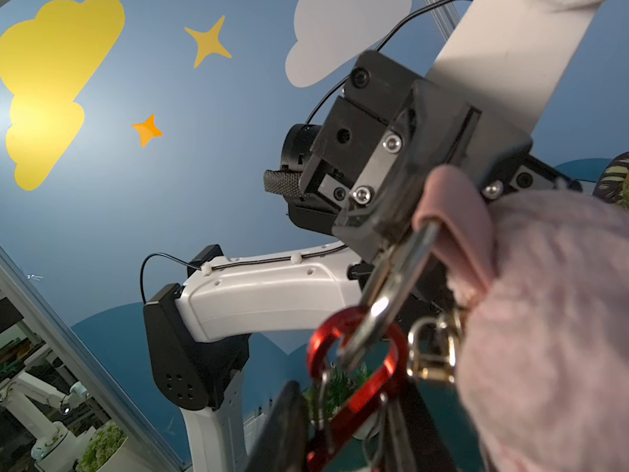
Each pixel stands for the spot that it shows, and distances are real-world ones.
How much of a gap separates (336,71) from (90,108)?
1.705ft

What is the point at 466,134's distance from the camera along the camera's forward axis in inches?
4.84

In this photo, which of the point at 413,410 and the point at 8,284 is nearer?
the point at 413,410

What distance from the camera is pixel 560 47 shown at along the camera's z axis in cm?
12.1

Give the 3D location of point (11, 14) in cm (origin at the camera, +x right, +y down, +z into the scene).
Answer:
(-59.5, -40.8, 69.5)

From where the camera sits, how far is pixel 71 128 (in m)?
0.748

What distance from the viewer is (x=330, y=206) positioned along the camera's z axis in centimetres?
20.2

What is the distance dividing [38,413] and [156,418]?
2.431 feet

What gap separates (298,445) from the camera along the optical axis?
0.074 m

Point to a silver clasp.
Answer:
(400, 273)

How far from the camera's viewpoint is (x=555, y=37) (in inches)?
4.77

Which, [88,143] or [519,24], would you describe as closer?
[519,24]

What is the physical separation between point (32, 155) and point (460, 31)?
89.2 centimetres

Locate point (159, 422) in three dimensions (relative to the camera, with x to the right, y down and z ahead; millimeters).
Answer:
(-360, 399, 905)

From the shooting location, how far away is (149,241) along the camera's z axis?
0.812 m

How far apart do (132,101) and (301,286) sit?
26.01 inches

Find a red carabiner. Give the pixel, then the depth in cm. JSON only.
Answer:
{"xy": [397, 359], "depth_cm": 8.4}

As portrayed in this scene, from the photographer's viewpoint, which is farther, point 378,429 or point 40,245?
point 40,245

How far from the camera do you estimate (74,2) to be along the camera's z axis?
2.289 ft
